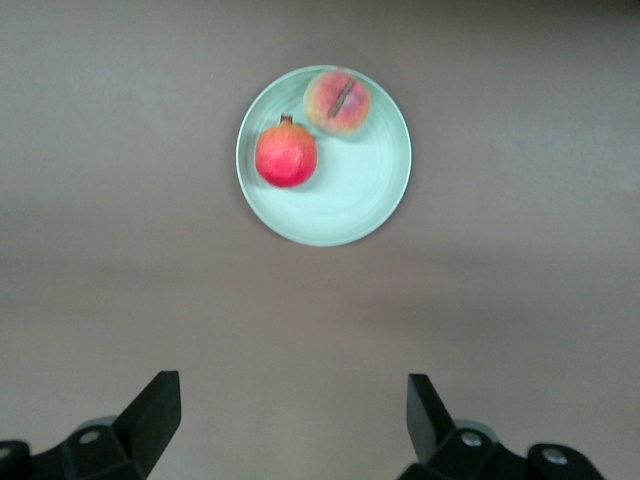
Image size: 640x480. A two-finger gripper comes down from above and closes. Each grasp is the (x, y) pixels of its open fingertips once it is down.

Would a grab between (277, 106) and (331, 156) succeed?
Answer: No

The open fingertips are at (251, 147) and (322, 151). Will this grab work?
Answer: Yes

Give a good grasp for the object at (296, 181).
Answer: [[278, 190], [296, 119]]

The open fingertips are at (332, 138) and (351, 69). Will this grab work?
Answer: Yes

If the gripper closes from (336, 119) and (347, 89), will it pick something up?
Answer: No

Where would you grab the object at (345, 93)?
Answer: [[301, 94], [370, 114]]

